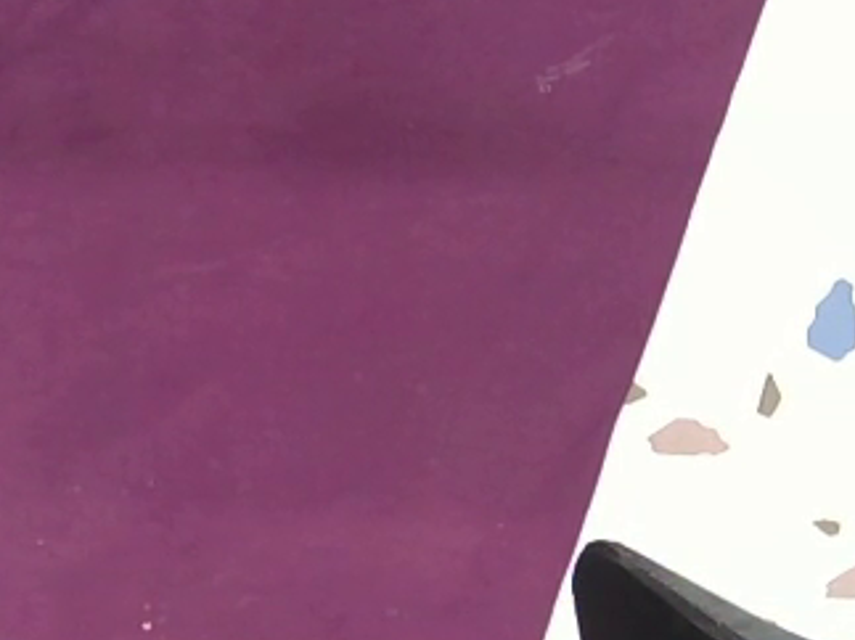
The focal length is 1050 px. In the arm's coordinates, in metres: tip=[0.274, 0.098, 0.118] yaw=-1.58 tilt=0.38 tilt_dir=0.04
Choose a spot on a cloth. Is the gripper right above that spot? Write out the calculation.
Cloth: pixel (149, 189)
Where the gripper would land: (291, 293)
Error right in the image ≈ -0.031 m
Error up in the image ≈ 0.025 m
Image right, in the arm's axes = (cos(yaw), sin(yaw)) = (cos(-1.58), sin(-1.58)) = (-0.009, -1.000)
Image up, in the arm's axes = (-sin(yaw), cos(yaw)) = (1.000, -0.009)
Move = error right × image right + error up × image up = -0.031 × (-0.009, -1.000) + 0.025 × (1.000, -0.009) = (0.025, 0.031) m
New position = tip + move = (0.274, 0.098) + (0.025, 0.031) = (0.299, 0.129) m
Length of the move = √(0.025² + 0.031²) = 0.040 m
Lined up (within 0.02 m)? 0.040 ≥ 0.02, so no
